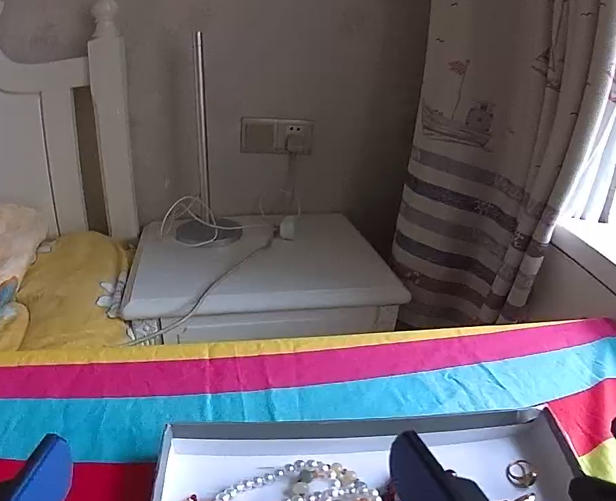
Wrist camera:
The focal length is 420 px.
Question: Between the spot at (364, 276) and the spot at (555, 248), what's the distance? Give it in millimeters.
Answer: Estimated: 381 millimeters.

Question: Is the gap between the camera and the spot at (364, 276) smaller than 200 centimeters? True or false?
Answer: True.

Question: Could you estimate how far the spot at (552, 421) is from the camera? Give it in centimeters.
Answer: Approximately 27.6 centimeters.

